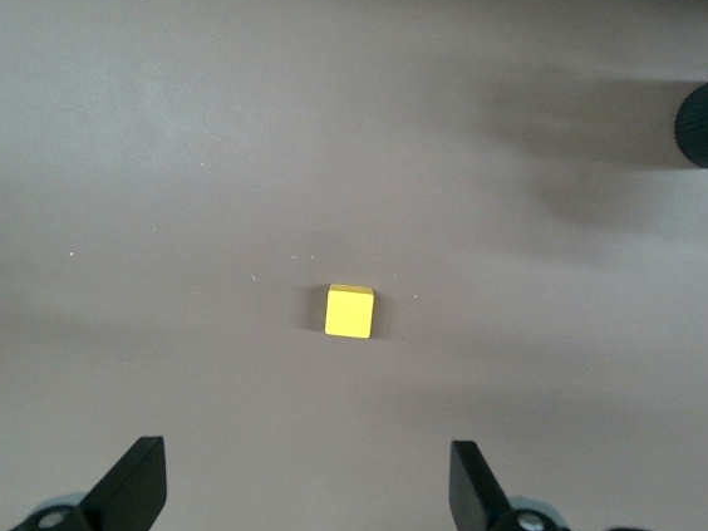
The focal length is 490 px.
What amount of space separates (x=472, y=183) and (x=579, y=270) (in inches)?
6.44

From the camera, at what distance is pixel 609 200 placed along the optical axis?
56.3 cm

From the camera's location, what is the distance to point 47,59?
0.539 meters

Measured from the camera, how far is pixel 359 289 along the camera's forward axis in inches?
21.95

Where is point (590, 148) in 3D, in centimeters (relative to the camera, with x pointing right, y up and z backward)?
(26.8, 13.2, -55.5)

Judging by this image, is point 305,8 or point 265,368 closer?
point 305,8

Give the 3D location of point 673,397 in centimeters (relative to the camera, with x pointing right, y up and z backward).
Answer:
(39.2, -16.2, -59.5)

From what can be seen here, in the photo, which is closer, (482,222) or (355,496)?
(482,222)

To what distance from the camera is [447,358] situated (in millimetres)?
588

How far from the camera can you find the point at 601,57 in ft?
1.775

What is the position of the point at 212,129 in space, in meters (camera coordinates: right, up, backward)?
(-0.161, 0.154, -0.550)

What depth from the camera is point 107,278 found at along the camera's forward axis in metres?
0.573

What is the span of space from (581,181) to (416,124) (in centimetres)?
20.1

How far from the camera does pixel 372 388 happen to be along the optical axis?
0.593 meters

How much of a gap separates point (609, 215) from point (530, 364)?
0.197 meters

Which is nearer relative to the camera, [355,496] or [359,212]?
[359,212]

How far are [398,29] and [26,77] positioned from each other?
1.383 feet

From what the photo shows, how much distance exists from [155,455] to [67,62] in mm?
557

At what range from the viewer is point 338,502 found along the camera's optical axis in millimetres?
614

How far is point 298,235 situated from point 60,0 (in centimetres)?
36.7

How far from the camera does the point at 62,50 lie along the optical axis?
1.766ft
